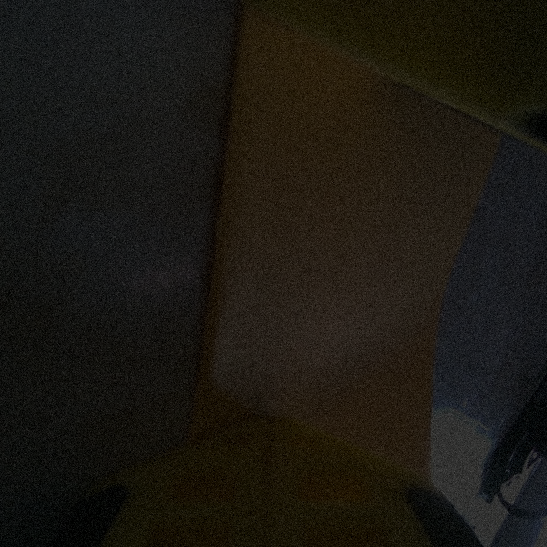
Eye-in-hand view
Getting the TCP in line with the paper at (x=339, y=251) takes 0.6 in to the right and 1.5 in up.
